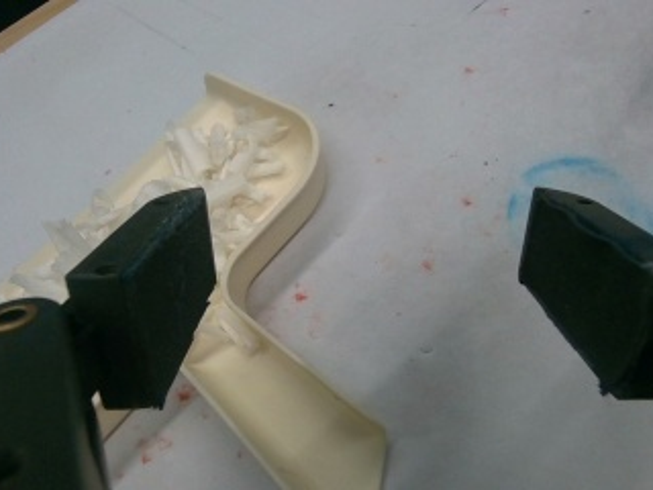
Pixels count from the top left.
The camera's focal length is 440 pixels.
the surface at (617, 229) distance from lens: 8 cm
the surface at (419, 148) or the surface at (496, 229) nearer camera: The surface at (496, 229)
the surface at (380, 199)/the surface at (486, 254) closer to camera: The surface at (486, 254)
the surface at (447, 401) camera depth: 13 cm
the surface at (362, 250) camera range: 16 cm
